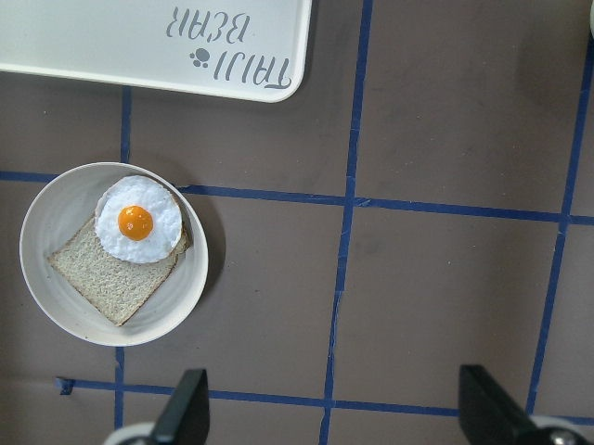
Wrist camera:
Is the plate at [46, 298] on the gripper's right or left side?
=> That's left.
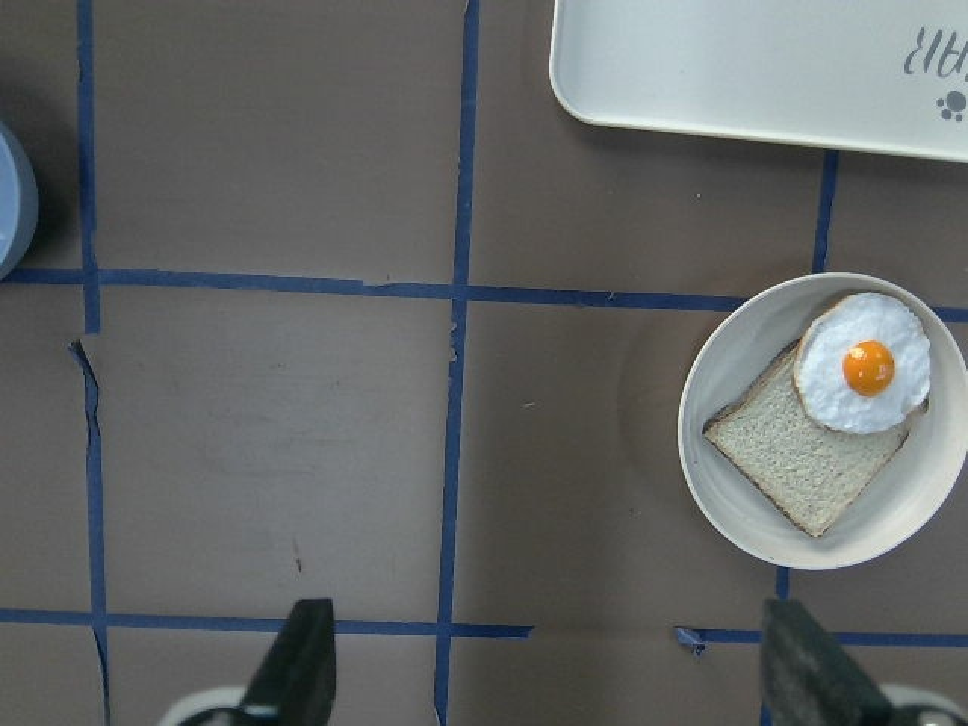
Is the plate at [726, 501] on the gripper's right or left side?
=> That's right.
